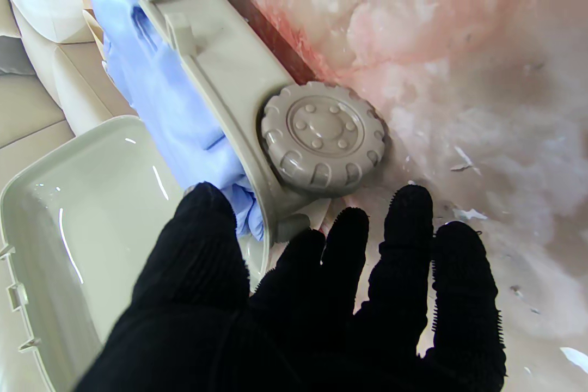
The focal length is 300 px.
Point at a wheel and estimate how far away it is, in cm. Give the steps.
Location: (323, 138)
Endpoints: (279, 94), (362, 179)
Span in pixels = √((362 - 279)² + (179 - 94)²) = 119 px
Real span ≈ 5.1 cm
Depth = focal length · real span / span in pixels = 300 · 5.1 / 119 = 12.9 cm
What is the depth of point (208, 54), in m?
0.139
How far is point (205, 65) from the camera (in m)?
0.136
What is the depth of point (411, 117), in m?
0.132
